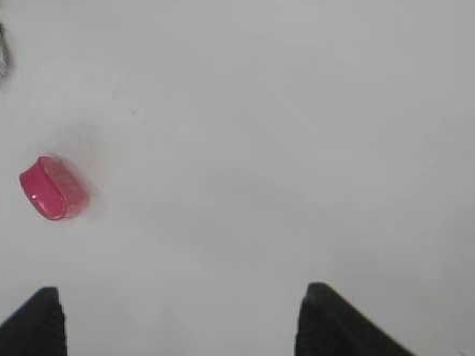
(1) Does the pink sharpener sit on the left-hand side of the gripper in this picture? True or false?
Solution: True
(2) The pink sharpener: still ahead of the fingertips after they advance 30 centimeters in the direction they face? True or false?
Solution: False
